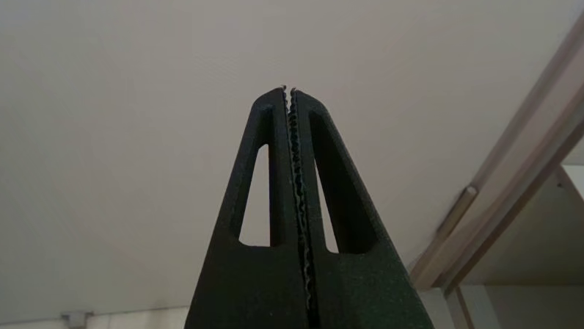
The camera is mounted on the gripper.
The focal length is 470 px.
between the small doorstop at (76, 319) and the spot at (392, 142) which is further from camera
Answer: small doorstop at (76, 319)
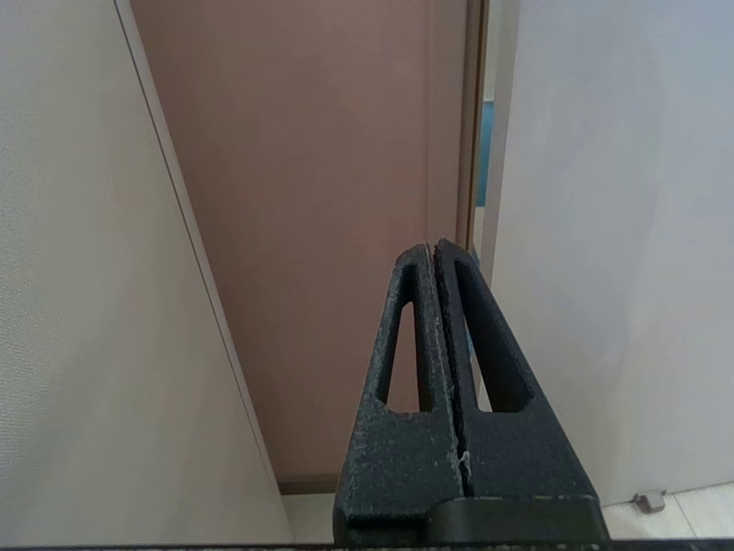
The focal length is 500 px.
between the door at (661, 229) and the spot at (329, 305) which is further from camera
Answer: spot at (329, 305)
